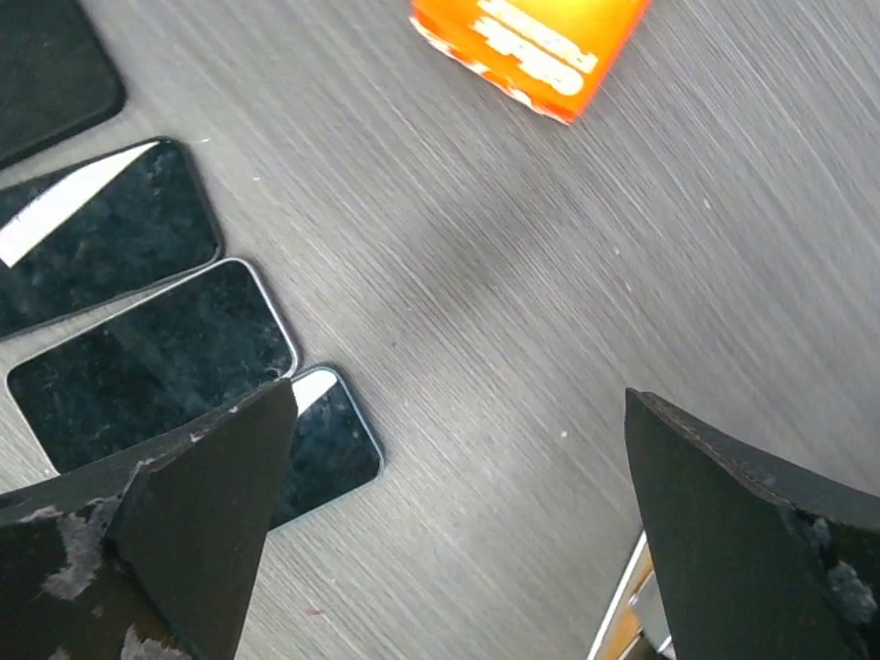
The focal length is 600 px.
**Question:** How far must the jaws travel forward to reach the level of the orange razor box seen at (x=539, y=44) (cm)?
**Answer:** 21.9 centimetres

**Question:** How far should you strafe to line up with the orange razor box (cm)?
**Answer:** Right: 3.8 centimetres

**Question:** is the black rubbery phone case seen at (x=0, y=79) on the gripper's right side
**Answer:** No

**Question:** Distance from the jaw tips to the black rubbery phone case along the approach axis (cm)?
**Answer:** 20.9 centimetres

